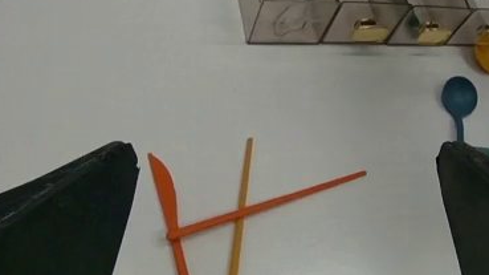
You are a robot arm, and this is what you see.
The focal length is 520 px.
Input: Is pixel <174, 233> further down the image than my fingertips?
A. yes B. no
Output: A. yes
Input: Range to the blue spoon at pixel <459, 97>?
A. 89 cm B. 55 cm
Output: B. 55 cm
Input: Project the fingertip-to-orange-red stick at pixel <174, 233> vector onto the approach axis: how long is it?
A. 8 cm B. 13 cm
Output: A. 8 cm
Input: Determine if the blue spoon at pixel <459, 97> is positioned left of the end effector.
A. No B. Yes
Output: A. No
